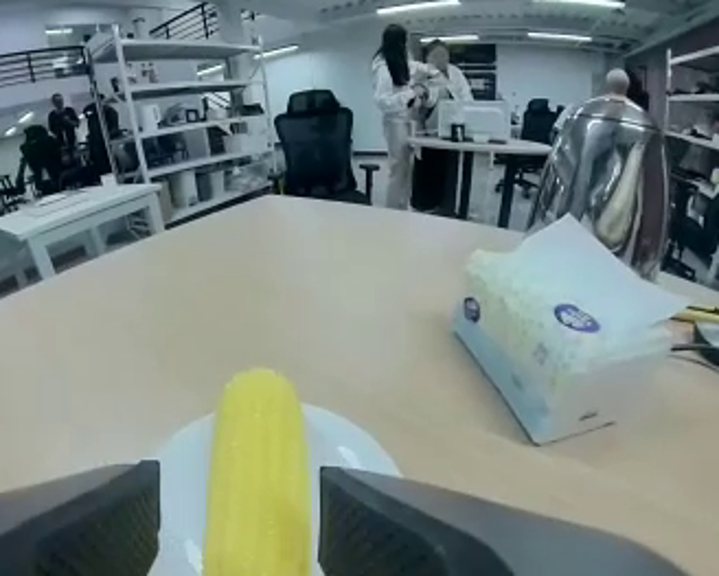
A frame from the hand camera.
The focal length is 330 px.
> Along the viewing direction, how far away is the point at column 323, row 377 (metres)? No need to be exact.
0.26 metres.
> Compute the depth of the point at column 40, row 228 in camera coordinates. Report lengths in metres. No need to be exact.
0.71 metres.
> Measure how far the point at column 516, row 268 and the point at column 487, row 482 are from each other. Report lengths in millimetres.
147 millimetres.
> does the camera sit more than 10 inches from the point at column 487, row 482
No.
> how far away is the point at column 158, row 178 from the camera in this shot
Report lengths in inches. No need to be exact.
109 inches.
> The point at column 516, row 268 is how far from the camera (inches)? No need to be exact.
10 inches.
